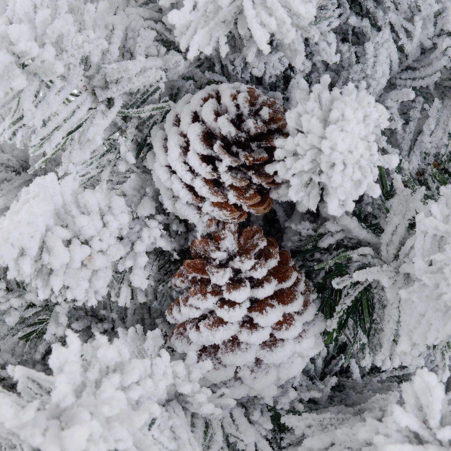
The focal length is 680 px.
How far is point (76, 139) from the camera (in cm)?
22.7
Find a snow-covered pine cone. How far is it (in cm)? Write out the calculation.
Location: (245, 312)
Edges: (212, 233), (275, 393)
Size in the image = sqrt((275 - 212)^2 + (393 - 233)^2) = 172 px
Real size ≈ 6.0 cm
Distance = focal length * real size / size in the image = 680 * 6.0 / 172 = 23.7 cm
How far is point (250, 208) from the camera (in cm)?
22.8
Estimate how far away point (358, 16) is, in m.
0.25
